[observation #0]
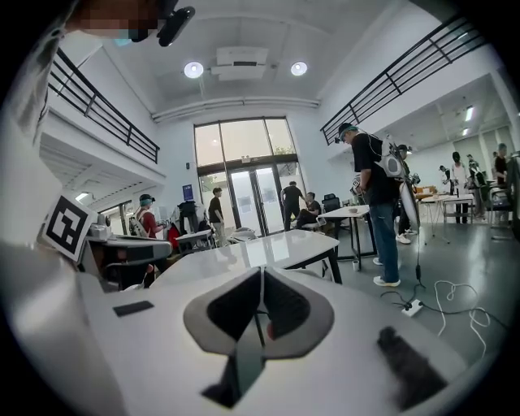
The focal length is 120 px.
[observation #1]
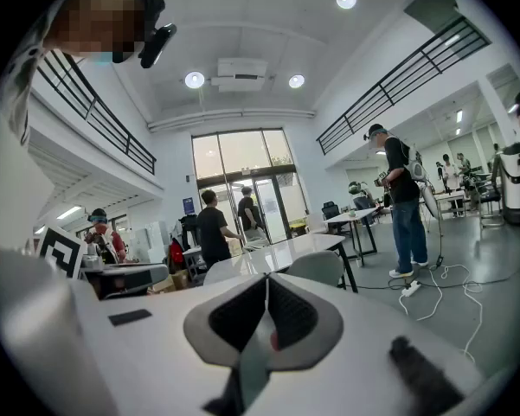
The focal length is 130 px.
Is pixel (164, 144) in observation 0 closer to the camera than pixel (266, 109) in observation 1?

yes

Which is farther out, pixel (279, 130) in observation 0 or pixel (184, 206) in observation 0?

pixel (279, 130) in observation 0

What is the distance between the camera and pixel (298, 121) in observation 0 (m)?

~4.30 m

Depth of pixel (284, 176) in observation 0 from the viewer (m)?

~4.38 m

